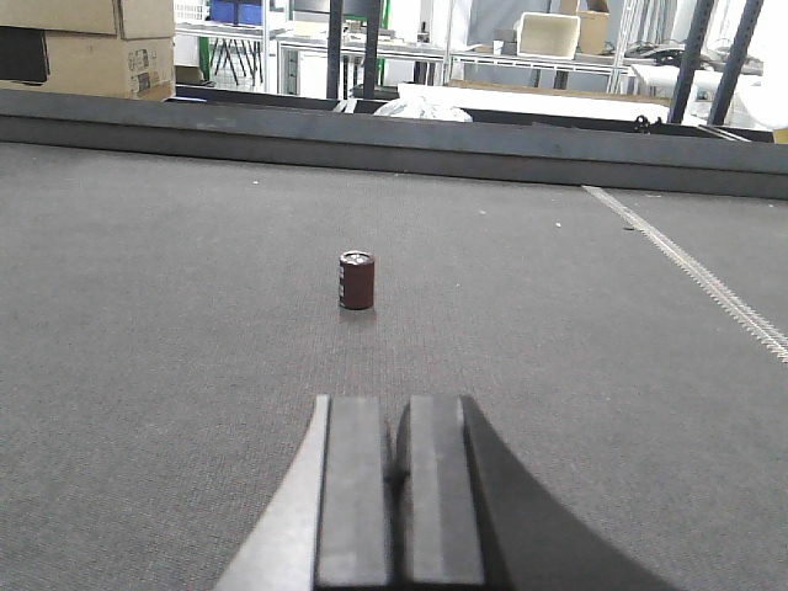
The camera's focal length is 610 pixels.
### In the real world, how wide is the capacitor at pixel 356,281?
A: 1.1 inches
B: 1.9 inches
A

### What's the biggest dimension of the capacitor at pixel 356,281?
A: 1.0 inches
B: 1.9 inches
B

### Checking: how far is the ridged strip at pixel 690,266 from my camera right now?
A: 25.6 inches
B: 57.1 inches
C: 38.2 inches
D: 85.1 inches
A

